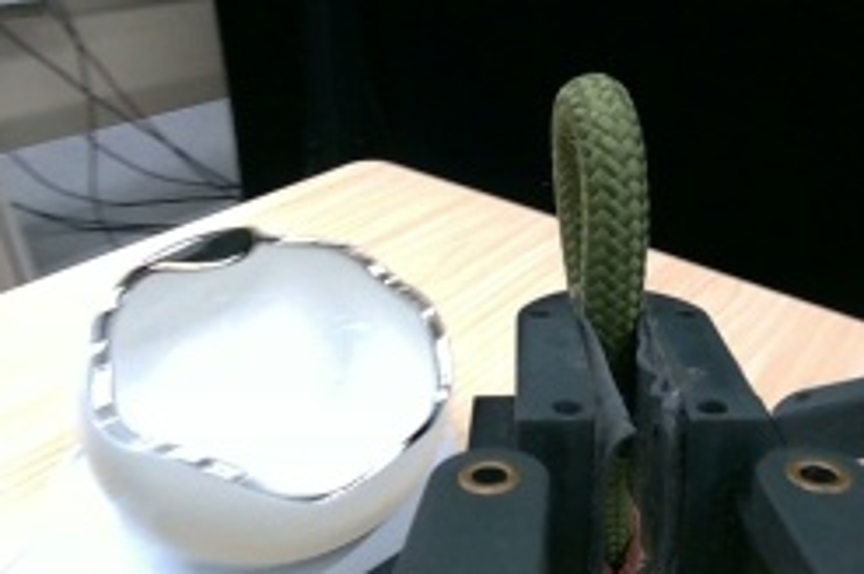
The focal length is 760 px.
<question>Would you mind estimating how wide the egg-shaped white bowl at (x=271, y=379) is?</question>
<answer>roughly 120 mm</answer>
